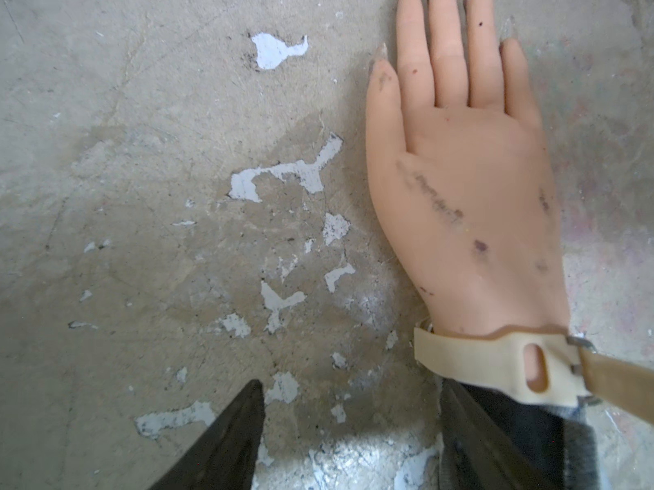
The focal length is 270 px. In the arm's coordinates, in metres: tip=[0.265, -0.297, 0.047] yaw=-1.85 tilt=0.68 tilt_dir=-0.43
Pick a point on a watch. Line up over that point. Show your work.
Watch: pixel (476, 361)
Going straight down, the gripper lands at: (346, 370)
Error right in the picture ≈ 0.041 m
Error up in the picture ≈ 0.012 m
Picture right, in the arm's axes = (cos(yaw), sin(yaw)) = (cos(-1.85), sin(-1.85)) = (-0.276, -0.961)
Picture up, in the arm's axes = (-sin(yaw), cos(yaw)) = (0.961, -0.276)
Move = error right · picture right + error up · picture up = 0.041 · (-0.276, -0.961) + 0.012 · (0.961, -0.276) = (0.000, -0.043) m
Target = tip + move = (0.265, -0.297) + (0.000, -0.043) = (0.265, -0.340) m
Distance to move = √(0.000² + (-0.043)²) = 0.043 m
Lined up already (within 0.02 m)? 0.043 ≥ 0.02, so no
